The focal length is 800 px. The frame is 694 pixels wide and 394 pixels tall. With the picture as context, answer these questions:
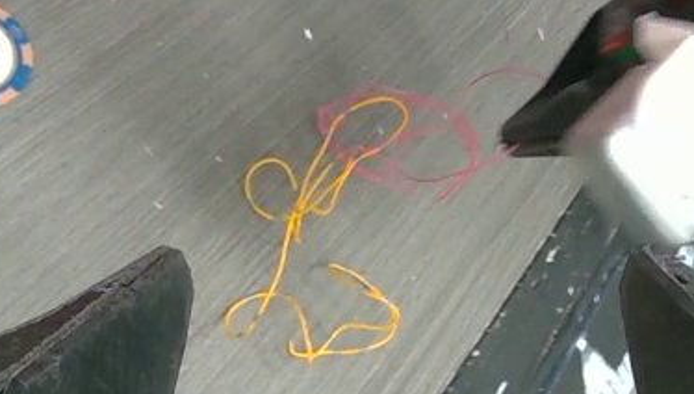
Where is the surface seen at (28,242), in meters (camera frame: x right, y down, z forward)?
(-0.115, 0.016, 0.306)

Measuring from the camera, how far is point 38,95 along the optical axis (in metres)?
0.312

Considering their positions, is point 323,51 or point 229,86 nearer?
point 229,86

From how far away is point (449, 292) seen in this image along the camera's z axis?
43.6 centimetres

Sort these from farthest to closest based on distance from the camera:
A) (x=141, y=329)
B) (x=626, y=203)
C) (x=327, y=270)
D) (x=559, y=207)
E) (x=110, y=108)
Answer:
(x=559, y=207), (x=327, y=270), (x=110, y=108), (x=626, y=203), (x=141, y=329)

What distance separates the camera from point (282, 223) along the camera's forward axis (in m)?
0.374

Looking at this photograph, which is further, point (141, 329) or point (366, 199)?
point (366, 199)

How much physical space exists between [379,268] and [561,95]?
135 millimetres

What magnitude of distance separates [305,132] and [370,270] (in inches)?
3.00

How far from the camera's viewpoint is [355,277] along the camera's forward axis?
398 millimetres

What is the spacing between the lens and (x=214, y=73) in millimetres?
359

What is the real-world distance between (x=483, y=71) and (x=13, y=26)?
26.2cm

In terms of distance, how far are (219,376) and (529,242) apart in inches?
8.54

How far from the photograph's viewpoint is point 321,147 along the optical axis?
0.392 metres

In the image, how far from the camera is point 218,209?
0.354 metres

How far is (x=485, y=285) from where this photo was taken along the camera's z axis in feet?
1.488

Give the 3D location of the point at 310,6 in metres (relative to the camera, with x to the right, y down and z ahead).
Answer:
(-0.017, -0.094, 0.395)

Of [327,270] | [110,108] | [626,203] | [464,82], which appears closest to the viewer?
[626,203]

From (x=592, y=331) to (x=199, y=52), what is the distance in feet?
1.012

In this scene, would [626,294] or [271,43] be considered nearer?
[626,294]

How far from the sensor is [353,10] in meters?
0.412

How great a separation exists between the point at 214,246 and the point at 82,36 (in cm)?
10.0

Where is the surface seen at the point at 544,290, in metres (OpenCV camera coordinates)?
(0.122, 0.058, 0.485)
